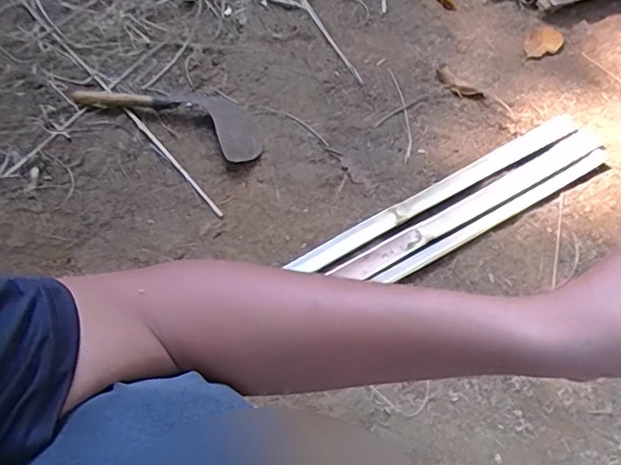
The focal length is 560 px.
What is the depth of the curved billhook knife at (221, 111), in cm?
106.8
